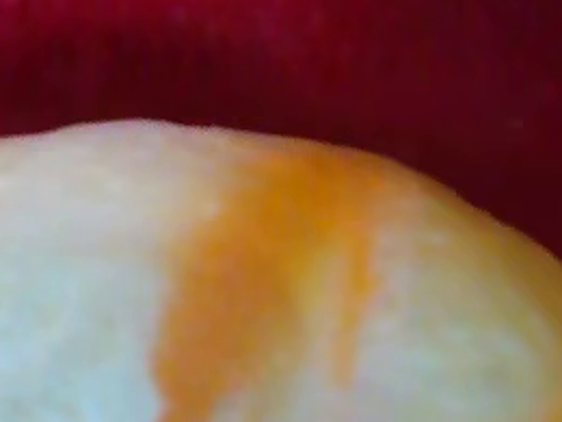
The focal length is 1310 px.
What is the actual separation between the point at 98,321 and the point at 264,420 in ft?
0.044

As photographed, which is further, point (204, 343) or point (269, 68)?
point (269, 68)

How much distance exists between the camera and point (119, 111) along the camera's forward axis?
0.416 feet

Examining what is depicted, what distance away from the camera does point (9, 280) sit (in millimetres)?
95

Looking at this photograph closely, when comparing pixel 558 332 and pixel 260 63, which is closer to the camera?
pixel 558 332

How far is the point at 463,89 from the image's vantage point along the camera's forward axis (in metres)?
0.124

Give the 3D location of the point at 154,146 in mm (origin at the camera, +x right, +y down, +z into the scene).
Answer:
(-10, -5, 103)

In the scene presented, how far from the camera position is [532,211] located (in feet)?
0.418

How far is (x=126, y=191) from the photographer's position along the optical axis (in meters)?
0.098

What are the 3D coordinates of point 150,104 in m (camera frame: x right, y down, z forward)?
(-0.012, -0.010, 0.126)

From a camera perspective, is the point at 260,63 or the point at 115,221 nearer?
the point at 115,221

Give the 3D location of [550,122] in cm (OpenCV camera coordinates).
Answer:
(2.6, -0.9, 12.5)

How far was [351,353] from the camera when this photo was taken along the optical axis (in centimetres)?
9.1

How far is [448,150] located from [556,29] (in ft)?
0.050

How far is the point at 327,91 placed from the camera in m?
0.125

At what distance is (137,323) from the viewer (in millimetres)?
91

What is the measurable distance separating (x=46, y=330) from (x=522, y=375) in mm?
33

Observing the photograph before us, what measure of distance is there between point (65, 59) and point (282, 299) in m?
0.043

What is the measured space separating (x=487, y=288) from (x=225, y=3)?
4.2 centimetres

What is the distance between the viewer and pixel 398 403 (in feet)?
0.293
